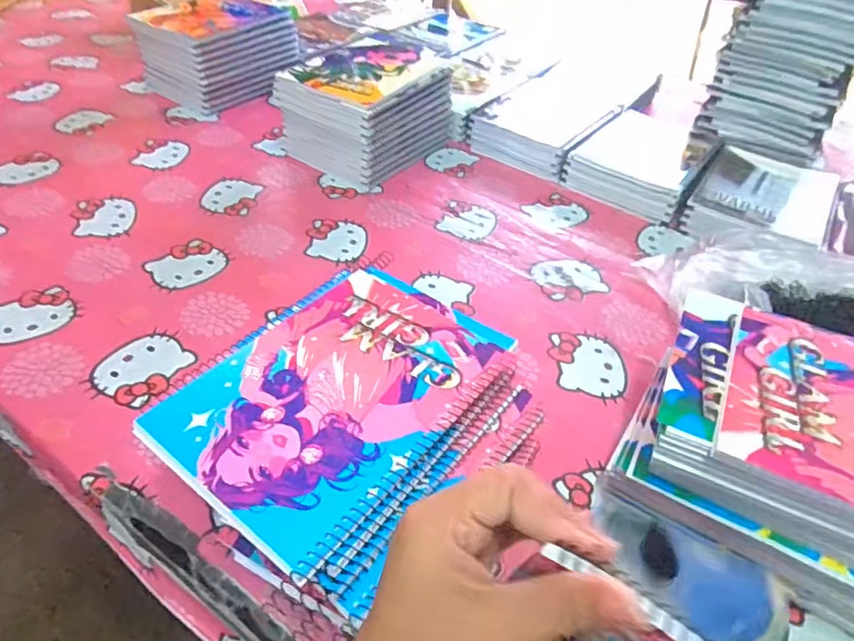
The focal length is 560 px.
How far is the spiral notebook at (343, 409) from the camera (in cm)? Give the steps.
Opposite edges: (436, 300), (227, 523)
Actual span ~ 20.9 cm
Span in pixels = sqrt((436 - 227)**2 + (523 - 300)**2) = 306 px
Distance from the camera = focal length * actual span / span in pixels = 560 * 20.9 / 306 = 38.2 cm
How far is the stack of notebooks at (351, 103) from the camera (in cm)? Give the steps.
Opposite edges: (272, 101), (451, 102)
Actual span ~ 25.3 cm
Span in pixels = sqrt((451 - 272)**2 + (102 - 101)**2) = 179 px
Distance from the camera = focal length * actual span / span in pixels = 560 * 25.3 / 179 = 79.2 cm
